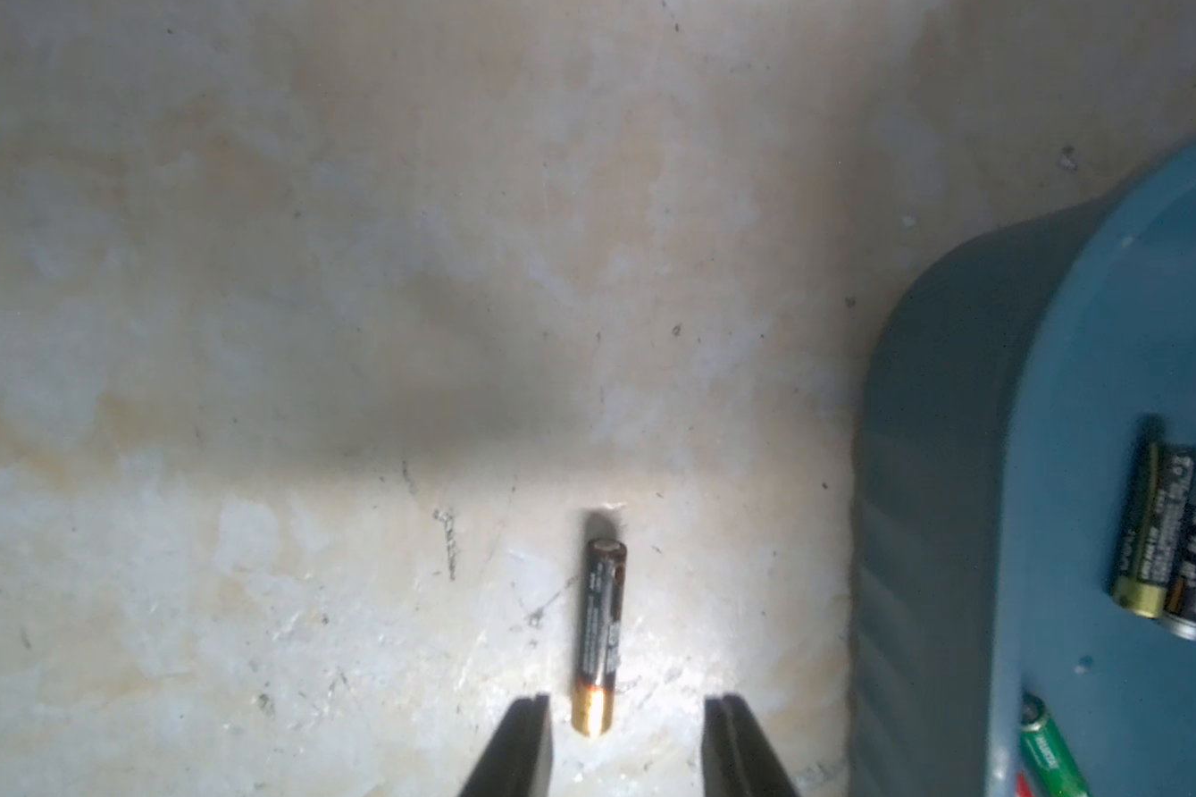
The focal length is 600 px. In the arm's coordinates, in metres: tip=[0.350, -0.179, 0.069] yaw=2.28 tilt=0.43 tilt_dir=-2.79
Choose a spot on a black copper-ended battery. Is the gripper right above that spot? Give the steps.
Black copper-ended battery: at (606, 556)
Spot straight below the gripper: (613, 602)
Error right in the picture ≈ -0.002 m
Error up in the picture ≈ 0.011 m
Picture right, in the arm's axes = (cos(yaw), sin(yaw)) = (cos(2.28), sin(2.28)) = (-0.651, 0.759)
Picture up, in the arm's axes = (-sin(yaw), cos(yaw)) = (-0.759, -0.651)
Move = error right × picture right + error up × picture up = -0.002 × (-0.651, 0.759) + 0.011 × (-0.759, -0.651) = (-0.007, -0.009) m
New position = tip + move = (0.350, -0.179) + (-0.007, -0.009) = (0.343, -0.188) m
Distance to move = √((-0.007)² + (-0.009)²) = 0.011 m
Lined up (within 0.02 m)? 0.011 < 0.02, so yes
